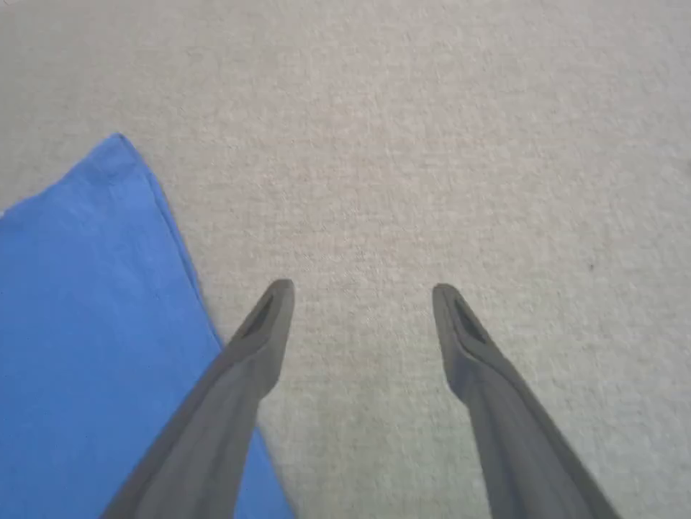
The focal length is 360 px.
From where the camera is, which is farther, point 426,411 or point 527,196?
point 527,196

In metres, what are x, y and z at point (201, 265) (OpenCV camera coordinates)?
(-0.066, 0.003, 0.163)

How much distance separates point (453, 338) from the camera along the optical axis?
8.7 cm

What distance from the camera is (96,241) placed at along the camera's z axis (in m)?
0.169

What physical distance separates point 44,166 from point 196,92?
93 mm

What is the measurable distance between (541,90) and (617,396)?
156 millimetres

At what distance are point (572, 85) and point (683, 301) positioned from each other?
125 mm

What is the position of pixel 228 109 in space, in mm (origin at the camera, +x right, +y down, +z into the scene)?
(-65, -84, 197)

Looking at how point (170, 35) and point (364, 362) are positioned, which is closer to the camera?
point (364, 362)

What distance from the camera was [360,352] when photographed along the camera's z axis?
14.6 cm

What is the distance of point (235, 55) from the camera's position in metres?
0.216

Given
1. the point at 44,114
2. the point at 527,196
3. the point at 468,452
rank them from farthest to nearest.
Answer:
the point at 44,114, the point at 527,196, the point at 468,452

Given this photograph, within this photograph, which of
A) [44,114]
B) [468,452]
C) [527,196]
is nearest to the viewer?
[468,452]

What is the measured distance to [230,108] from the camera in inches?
7.77

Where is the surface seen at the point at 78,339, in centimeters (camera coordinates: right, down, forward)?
(-11.7, 3.5, 15.3)

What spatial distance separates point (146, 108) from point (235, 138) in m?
0.062

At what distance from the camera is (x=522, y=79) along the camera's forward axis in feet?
0.636

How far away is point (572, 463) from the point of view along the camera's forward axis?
0.057m

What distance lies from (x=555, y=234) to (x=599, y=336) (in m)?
0.047

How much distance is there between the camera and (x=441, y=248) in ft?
0.520

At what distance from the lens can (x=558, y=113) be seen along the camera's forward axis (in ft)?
0.604

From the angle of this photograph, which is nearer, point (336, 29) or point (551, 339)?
point (551, 339)

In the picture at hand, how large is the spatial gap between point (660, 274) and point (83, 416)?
9.96 inches
